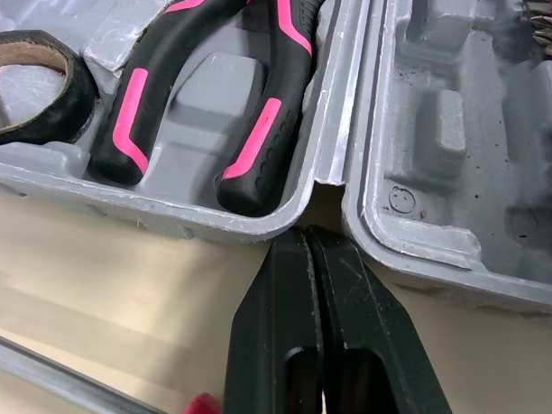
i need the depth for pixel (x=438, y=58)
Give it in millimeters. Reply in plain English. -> It's 124mm away.
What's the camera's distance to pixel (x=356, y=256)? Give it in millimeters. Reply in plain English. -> Close to 73mm.
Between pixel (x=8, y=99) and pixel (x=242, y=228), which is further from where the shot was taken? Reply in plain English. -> Pixel (x=8, y=99), by depth.
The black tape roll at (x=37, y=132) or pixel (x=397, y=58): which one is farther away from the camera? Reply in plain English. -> Pixel (x=397, y=58) is further.
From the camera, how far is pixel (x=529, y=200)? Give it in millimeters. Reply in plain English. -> Looks like 99mm.
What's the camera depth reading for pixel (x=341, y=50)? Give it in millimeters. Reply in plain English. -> Roughly 95mm from the viewpoint.
